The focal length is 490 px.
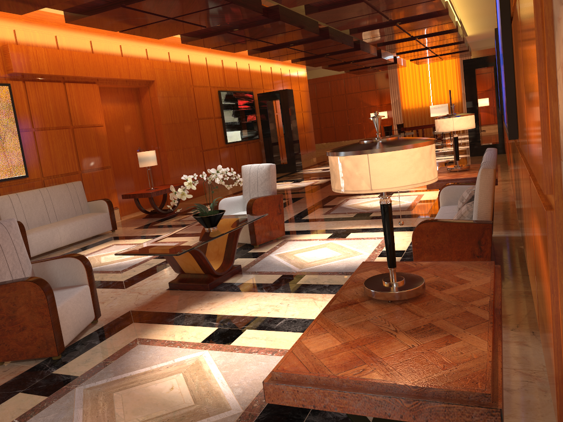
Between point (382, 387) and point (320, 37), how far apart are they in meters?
10.9

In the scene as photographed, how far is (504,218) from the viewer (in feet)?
18.9

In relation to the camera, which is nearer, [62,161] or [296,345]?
[296,345]

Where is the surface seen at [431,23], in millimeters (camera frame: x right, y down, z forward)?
(3411, -3817, 11052)

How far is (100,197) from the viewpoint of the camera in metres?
9.04

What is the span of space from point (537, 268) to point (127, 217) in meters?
8.83

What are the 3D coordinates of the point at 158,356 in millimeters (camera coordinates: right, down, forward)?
(-821, 1100, 3239)

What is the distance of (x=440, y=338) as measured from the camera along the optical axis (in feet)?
5.56

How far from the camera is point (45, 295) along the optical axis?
329 cm

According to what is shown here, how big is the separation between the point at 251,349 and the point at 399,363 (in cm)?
178

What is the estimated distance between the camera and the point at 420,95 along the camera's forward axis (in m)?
24.0

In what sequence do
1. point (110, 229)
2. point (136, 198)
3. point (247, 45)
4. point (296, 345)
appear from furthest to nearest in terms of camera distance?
point (247, 45), point (136, 198), point (110, 229), point (296, 345)

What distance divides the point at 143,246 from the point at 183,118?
7331 millimetres

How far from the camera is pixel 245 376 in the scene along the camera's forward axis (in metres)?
2.83

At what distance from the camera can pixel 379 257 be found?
15.8 feet

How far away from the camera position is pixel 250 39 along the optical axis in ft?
33.3

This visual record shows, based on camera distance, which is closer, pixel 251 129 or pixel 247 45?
pixel 247 45

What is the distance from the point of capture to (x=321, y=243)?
18.7ft

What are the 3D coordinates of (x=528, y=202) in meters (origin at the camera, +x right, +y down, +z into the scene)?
(1.25, 0.06, 2.46)

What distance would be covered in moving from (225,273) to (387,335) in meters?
3.12

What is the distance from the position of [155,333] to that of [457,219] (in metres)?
2.38

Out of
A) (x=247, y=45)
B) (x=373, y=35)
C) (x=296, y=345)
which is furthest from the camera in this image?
(x=373, y=35)

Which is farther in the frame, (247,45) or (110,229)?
(247,45)
